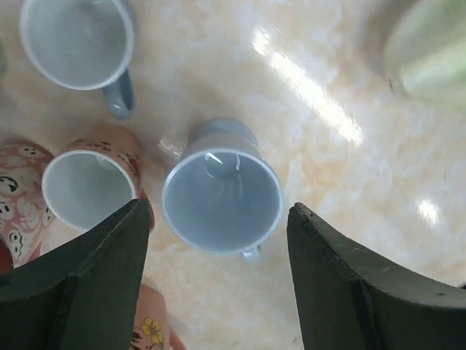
**Question:** how far the white mug at <223, 189> from gripper fingers
A: 33 cm B: 19 cm C: 11 cm D: 58 cm
**Answer:** B

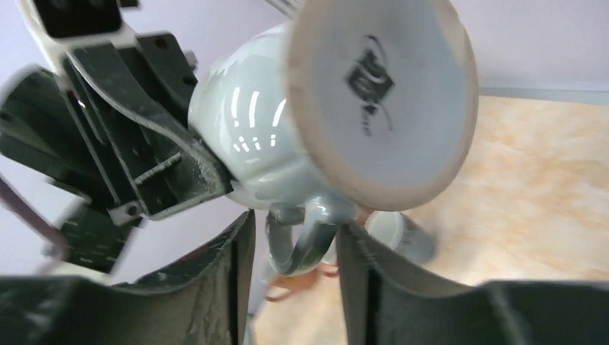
**Question:** how far the mug at <332, 111> from gripper fingers
A: 8 cm B: 15 cm C: 30 cm D: 59 cm
**Answer:** A

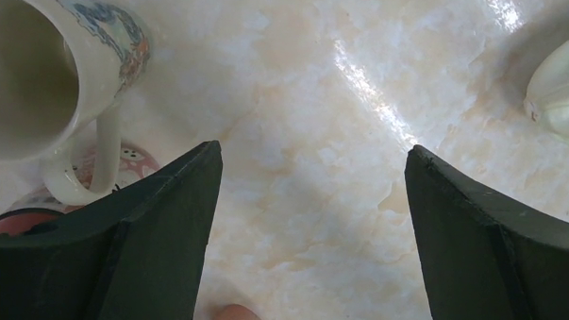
**Question:** how far the mug at <26, 56> from gripper fingers
A: 8 cm B: 14 cm C: 5 cm D: 24 cm
**Answer:** D

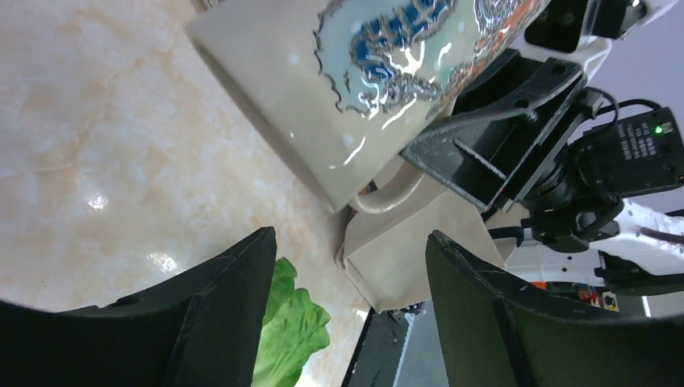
**Question:** how far the mug from gripper fingers
A: 7 cm B: 29 cm C: 59 cm D: 14 cm
**Answer:** A

